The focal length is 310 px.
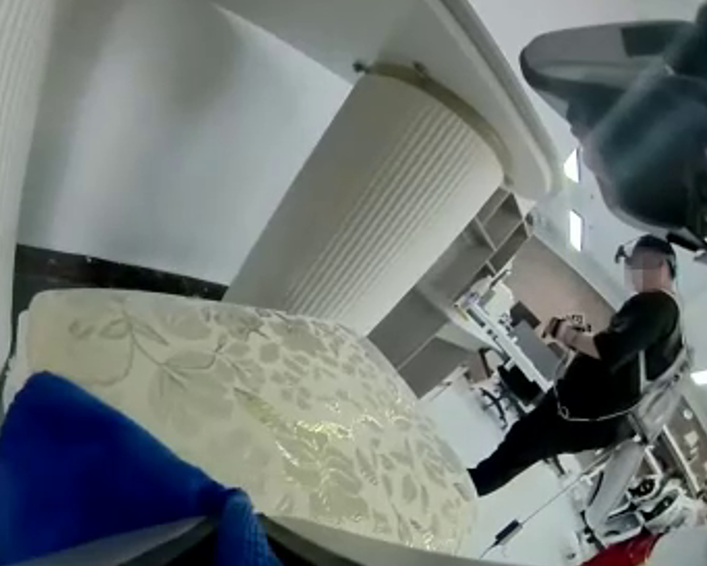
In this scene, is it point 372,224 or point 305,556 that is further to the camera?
point 372,224

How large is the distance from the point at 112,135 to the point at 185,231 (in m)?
0.308

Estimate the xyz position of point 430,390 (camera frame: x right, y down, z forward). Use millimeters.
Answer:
(429, 552, 1676)

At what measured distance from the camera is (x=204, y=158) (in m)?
0.698

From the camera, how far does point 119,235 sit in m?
0.649

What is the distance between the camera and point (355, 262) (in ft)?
1.705

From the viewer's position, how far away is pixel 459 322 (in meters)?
1.280

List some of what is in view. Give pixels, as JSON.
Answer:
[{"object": "bright blue cloth", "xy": [90, 471]}]

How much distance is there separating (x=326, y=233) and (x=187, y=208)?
1.497 feet

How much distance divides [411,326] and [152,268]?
0.891 meters

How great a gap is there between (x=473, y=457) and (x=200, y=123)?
2729 millimetres

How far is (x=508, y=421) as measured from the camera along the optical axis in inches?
144.71

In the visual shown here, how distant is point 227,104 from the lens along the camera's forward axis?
2.173 feet

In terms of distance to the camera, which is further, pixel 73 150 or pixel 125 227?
pixel 125 227

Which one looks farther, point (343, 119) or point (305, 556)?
point (343, 119)

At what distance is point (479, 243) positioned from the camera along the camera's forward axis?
164.9 cm

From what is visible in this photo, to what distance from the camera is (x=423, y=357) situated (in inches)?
67.10

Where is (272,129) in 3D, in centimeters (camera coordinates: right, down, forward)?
(-17.8, -39.1, 77.0)
